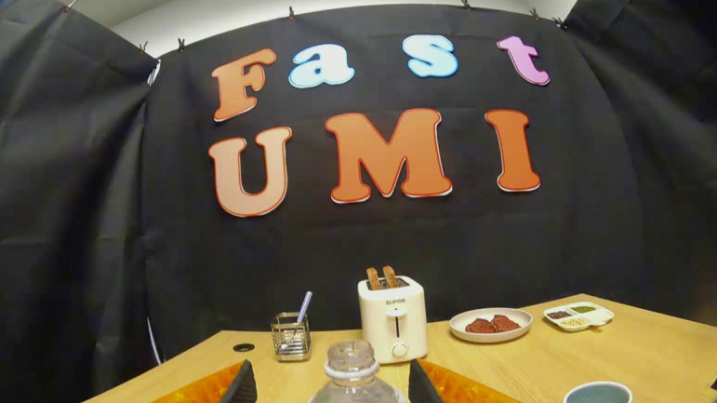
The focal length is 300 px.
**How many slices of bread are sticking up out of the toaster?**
Two slices

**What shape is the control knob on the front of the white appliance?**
The control knob is round.

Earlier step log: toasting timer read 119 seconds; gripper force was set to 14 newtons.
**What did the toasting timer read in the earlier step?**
119 seconds

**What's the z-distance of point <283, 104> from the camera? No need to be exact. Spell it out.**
ninety-one centimetres

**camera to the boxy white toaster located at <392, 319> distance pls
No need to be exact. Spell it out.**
forty-six centimetres

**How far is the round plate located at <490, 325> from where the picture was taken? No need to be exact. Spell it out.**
fifty-two centimetres

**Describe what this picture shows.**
A gripper's view of a wooden table holding a clear bottle, a white toaster with bread, a wire basket, a plate of brown food, a sectioned dish and a cup, in front of a black backdrop with colorful letters spelling "Fast UMI".

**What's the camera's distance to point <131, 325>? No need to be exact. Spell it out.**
sixty-seven centimetres

